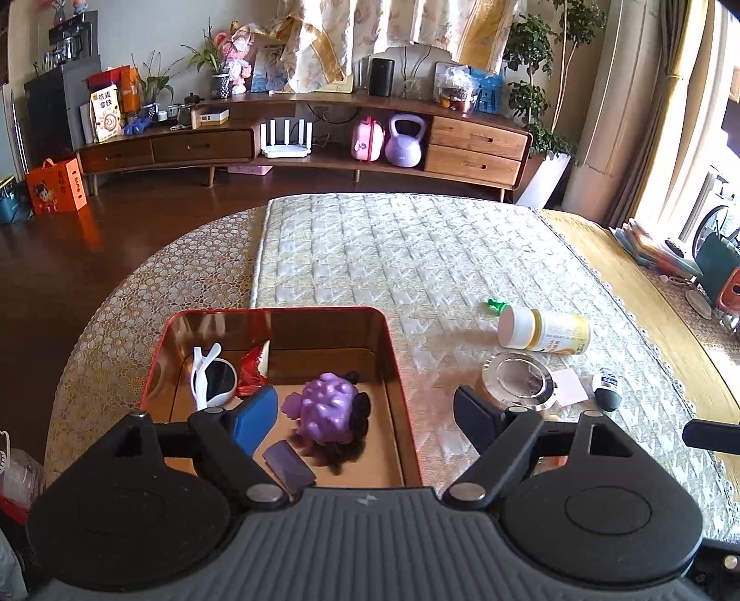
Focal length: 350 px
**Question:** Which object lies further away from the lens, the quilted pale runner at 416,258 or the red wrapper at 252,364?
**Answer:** Between the quilted pale runner at 416,258 and the red wrapper at 252,364, the one lying at greater depth is the quilted pale runner.

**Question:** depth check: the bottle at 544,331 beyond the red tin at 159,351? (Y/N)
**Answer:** Y.

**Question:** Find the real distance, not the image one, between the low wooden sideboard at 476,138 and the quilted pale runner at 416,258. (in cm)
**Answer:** Measured in 3D, the distance from the low wooden sideboard at 476,138 to the quilted pale runner at 416,258 is 134.5 centimetres.

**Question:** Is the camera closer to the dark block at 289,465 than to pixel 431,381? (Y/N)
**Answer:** Y.

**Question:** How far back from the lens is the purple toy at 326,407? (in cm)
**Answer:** The image puts the purple toy at 326,407 at a depth of 22.4 centimetres.

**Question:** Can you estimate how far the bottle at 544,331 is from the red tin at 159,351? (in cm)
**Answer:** The vector from the red tin at 159,351 to the bottle at 544,331 has a length of 35.1 centimetres.

